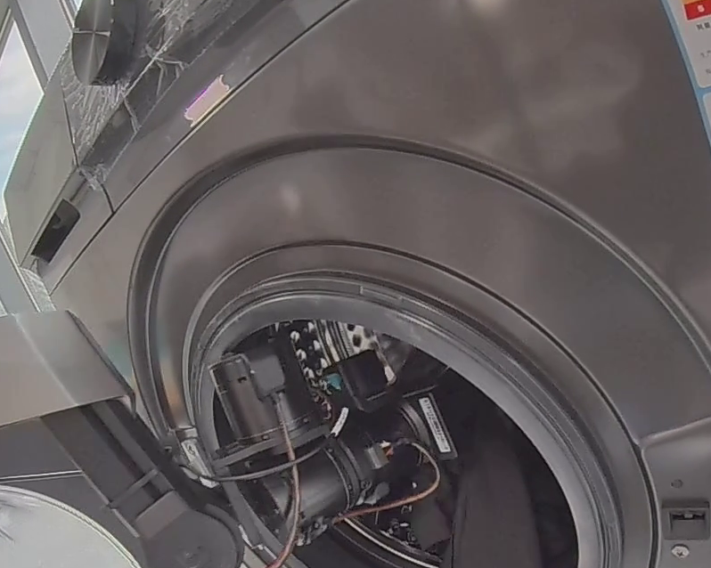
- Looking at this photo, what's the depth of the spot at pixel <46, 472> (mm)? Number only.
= 330
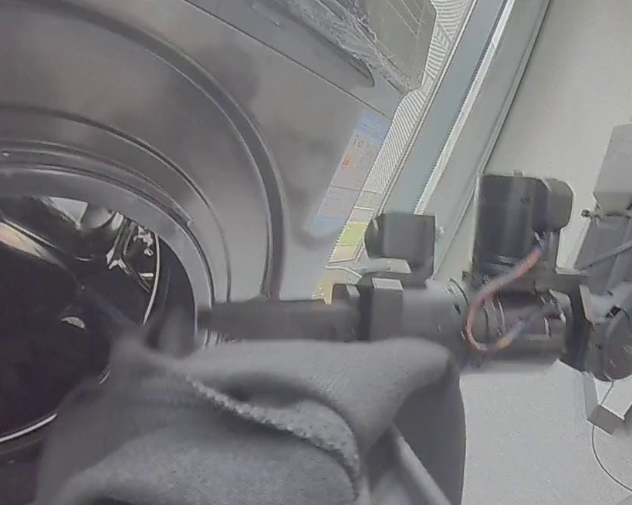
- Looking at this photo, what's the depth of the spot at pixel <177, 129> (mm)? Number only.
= 203
